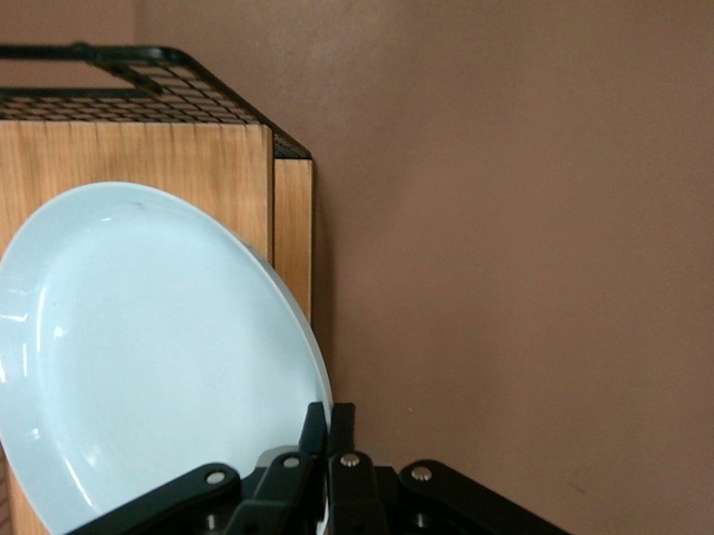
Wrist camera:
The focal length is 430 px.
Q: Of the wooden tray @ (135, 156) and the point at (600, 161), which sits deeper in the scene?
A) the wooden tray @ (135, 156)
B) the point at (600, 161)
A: B
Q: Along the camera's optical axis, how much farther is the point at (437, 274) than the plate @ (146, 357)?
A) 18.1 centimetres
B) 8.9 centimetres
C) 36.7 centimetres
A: A
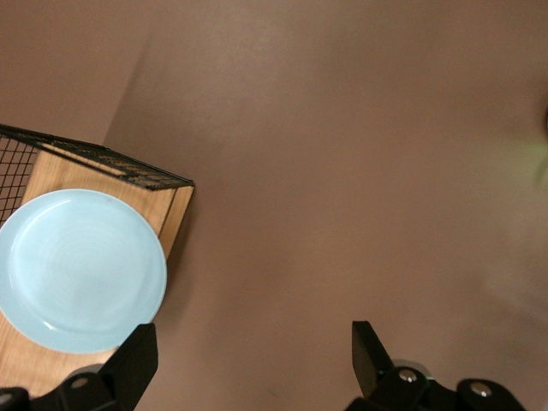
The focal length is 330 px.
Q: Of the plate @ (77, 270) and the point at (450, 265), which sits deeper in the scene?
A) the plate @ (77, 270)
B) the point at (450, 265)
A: B
